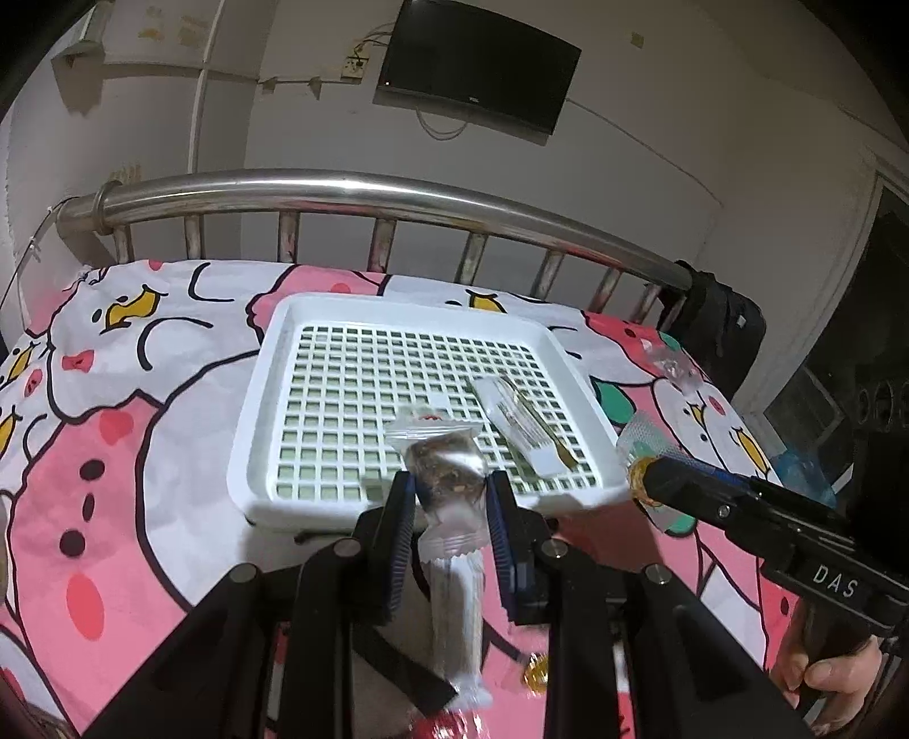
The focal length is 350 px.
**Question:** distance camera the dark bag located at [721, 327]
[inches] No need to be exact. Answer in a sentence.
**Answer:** From the viewpoint of this photo, the dark bag located at [721, 327] is 26 inches away.

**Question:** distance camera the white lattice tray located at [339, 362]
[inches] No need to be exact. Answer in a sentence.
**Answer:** From the viewpoint of this photo, the white lattice tray located at [339, 362] is 12 inches away.

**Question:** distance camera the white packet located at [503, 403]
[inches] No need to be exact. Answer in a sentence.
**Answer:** From the viewpoint of this photo, the white packet located at [503, 403] is 12 inches away.

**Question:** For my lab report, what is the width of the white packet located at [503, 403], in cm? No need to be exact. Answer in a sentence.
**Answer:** The white packet located at [503, 403] is roughly 3 centimetres across.

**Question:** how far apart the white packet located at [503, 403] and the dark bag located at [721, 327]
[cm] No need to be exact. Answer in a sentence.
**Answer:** The distance of the white packet located at [503, 403] from the dark bag located at [721, 327] is about 75 centimetres.

